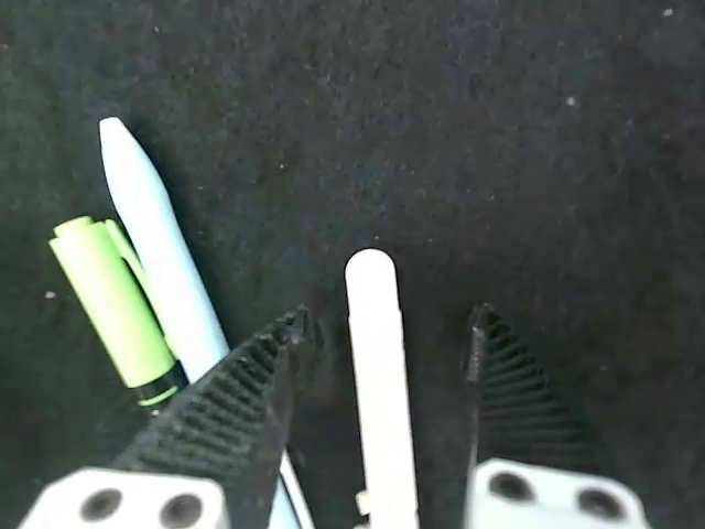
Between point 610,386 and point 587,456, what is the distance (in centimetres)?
5.3

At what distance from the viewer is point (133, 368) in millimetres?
126

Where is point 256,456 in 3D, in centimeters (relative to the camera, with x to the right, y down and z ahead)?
(-1.7, 3.6, 9.2)

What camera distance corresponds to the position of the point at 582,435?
8.8 cm

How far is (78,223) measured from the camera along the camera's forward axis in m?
0.121

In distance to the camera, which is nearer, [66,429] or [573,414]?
[573,414]

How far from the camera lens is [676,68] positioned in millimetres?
108

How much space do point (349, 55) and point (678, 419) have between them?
0.124m

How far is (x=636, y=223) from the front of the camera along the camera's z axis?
4.61 inches

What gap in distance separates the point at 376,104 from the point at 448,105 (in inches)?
0.64

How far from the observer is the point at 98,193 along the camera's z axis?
121 mm

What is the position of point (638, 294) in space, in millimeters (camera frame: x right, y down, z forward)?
(71, 9, 122)

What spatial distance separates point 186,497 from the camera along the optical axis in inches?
3.00

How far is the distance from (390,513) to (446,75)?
11.3 cm

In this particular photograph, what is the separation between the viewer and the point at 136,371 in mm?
127

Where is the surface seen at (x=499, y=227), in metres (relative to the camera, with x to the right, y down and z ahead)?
(0.036, -0.007, 0.119)

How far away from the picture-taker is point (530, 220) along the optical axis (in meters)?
0.118

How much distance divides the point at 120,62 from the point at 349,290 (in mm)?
74
